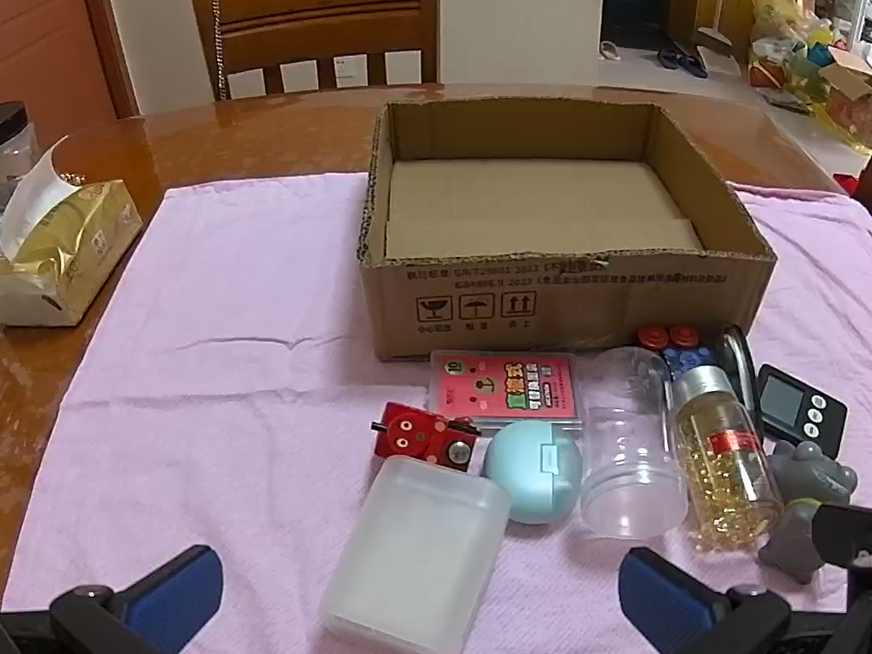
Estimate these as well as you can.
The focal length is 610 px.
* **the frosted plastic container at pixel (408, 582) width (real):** 63 millimeters
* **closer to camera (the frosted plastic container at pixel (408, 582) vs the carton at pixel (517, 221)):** the frosted plastic container
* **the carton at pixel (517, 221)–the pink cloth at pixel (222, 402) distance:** 255 millimeters
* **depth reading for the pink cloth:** 363 millimeters
